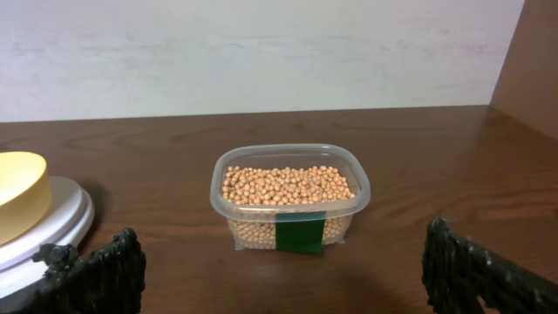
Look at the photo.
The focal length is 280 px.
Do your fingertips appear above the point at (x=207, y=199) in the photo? no
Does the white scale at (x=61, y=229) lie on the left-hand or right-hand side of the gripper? left
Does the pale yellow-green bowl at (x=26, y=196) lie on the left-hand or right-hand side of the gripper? left
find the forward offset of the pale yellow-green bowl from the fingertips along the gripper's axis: 146 millimeters
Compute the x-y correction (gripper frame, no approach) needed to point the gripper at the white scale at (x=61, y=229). 217 millimeters to the left, then 114 millimeters down
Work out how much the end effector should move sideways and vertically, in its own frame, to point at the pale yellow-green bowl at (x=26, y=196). 231 millimeters to the left, then 71 millimeters down
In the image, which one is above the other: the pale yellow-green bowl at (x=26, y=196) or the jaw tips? the pale yellow-green bowl at (x=26, y=196)
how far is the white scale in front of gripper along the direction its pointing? 152 millimeters
